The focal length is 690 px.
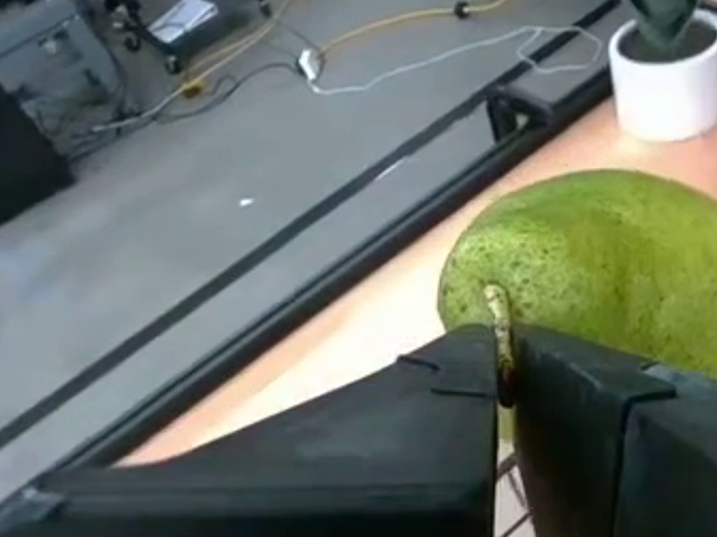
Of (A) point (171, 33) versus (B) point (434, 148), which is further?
(A) point (171, 33)

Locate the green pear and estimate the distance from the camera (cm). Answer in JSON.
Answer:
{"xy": [624, 275], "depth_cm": 12.1}

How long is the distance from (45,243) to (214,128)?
2.341ft

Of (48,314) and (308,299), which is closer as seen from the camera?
(308,299)

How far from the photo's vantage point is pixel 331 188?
216.6 cm

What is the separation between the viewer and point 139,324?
197.9 centimetres

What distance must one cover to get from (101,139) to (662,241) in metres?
3.01

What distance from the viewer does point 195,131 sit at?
2.71 metres

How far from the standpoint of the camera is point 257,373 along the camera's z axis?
0.54m

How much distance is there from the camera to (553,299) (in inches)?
4.70

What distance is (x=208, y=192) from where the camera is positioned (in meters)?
2.37

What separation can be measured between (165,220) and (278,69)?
0.94 m

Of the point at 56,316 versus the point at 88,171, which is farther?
the point at 88,171

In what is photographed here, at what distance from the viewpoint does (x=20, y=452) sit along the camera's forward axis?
1803 millimetres

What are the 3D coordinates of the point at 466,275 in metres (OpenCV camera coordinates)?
(0.021, 0.001, 0.131)

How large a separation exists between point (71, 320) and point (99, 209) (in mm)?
544

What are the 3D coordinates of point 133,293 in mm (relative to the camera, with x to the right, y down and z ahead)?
(-646, 69, 2093)

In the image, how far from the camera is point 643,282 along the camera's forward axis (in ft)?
0.40
